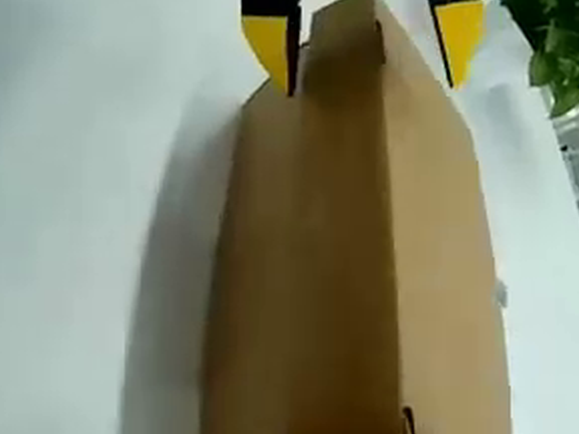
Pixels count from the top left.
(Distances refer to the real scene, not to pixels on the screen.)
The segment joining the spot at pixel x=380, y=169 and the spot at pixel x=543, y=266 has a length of 56.0 cm.
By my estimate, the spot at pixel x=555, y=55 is 54.1 cm from the camera.
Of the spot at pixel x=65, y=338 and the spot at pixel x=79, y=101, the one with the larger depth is the spot at pixel x=79, y=101.
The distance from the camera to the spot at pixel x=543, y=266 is 56.2 cm.
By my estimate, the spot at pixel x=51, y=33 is 22.0 cm from the camera.
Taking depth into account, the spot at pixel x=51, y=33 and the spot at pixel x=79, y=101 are 5.9 cm apart.
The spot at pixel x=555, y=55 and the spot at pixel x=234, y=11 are 51.2 cm apart.
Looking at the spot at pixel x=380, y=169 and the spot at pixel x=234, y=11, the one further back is the spot at pixel x=234, y=11.
